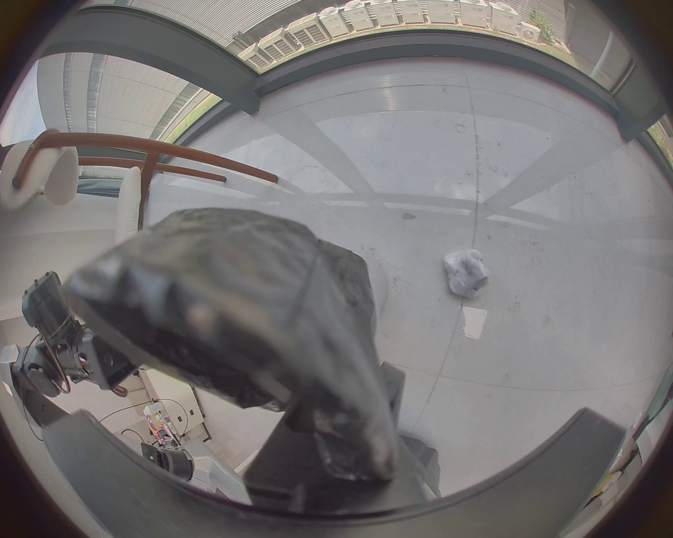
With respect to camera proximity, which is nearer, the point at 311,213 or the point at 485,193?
the point at 485,193

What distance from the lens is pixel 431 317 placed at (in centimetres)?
41.0

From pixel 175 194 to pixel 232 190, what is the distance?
2.850ft

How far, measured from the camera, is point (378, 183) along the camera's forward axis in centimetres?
43.4

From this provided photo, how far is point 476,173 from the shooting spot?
1.077 ft

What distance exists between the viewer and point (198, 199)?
838 millimetres

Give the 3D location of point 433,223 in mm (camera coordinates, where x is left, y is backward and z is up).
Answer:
(-231, -388, 109)

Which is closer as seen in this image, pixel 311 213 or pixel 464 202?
pixel 464 202

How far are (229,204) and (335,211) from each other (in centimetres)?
53.2

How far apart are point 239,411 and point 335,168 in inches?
55.49

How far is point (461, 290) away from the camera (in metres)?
0.338

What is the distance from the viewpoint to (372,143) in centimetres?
42.6

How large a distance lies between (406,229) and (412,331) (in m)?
0.259

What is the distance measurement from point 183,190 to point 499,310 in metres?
1.679

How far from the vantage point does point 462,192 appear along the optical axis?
350 millimetres

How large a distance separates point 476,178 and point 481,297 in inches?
10.98

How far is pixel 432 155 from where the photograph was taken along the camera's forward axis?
367mm

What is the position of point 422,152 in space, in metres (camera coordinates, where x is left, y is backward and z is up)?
(-0.216, -0.375, 0.291)

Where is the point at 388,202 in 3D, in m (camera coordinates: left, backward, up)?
(-0.132, -0.430, 0.169)

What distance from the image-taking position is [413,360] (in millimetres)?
438
